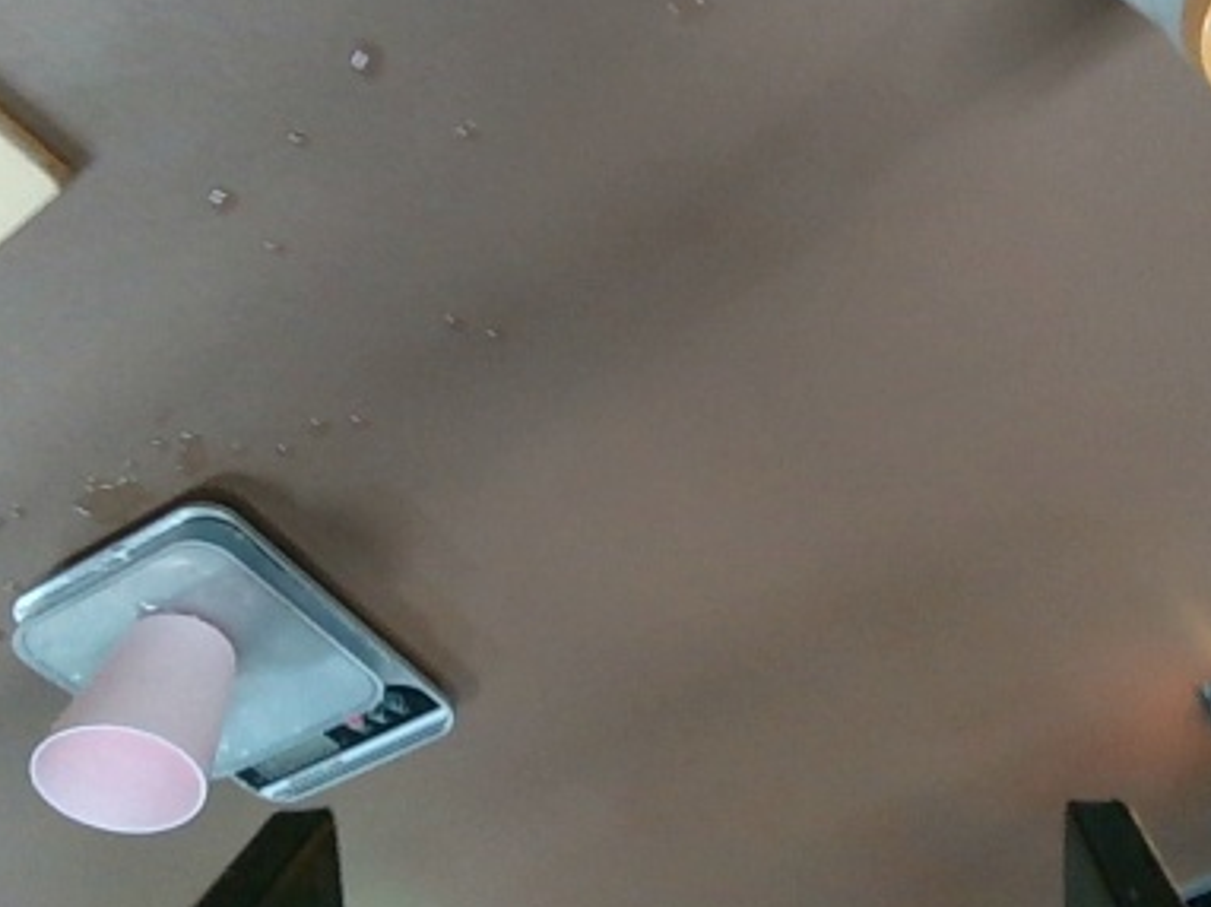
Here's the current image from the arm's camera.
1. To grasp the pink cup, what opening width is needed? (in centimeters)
7.0 cm.
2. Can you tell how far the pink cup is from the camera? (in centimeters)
57.8 cm.
